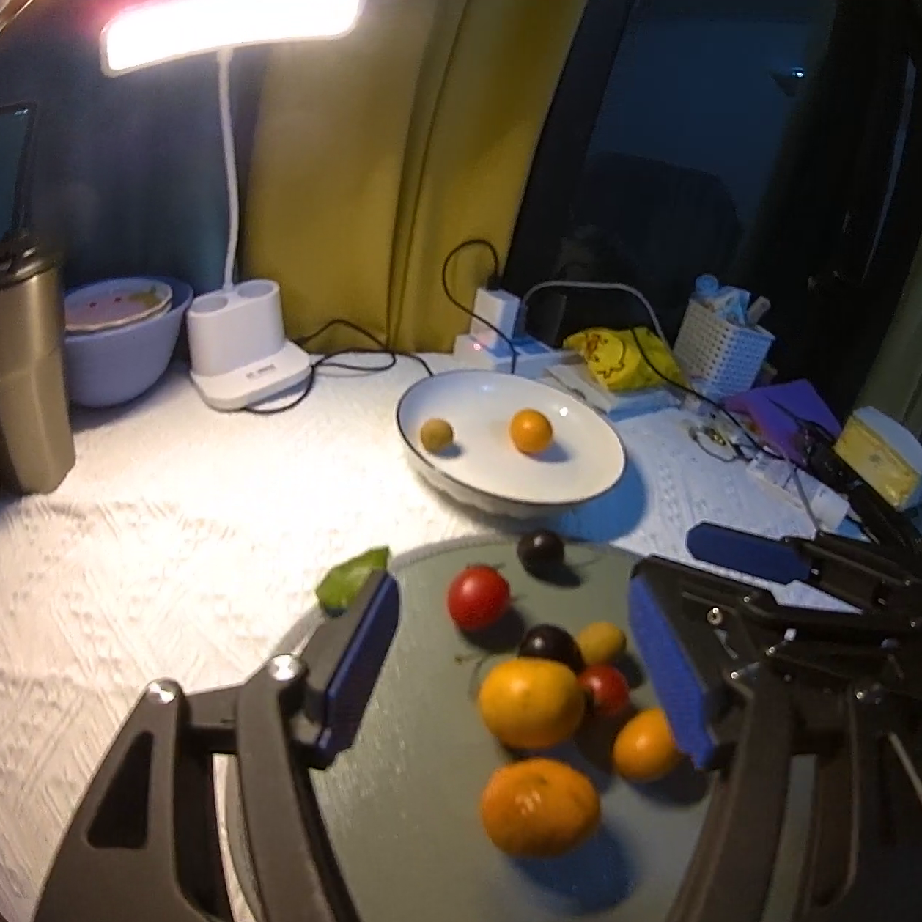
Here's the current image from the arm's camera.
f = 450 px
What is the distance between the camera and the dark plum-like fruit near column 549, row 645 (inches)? 7.8
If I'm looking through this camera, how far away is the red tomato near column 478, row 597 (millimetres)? 208
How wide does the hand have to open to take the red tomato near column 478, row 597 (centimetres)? 3.3
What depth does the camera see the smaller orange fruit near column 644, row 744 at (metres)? 0.157
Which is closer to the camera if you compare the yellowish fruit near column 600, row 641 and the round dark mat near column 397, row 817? round dark mat
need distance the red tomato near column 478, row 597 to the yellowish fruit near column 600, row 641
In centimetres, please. 6.4
